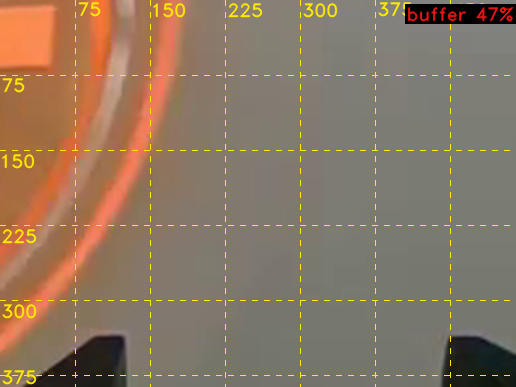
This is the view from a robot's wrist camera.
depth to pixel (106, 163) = 6.1 inches
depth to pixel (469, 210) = 5.7 inches
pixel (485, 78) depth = 5.9 inches
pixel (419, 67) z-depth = 6.0 inches
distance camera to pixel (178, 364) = 5.7 inches
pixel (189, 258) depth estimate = 5.9 inches
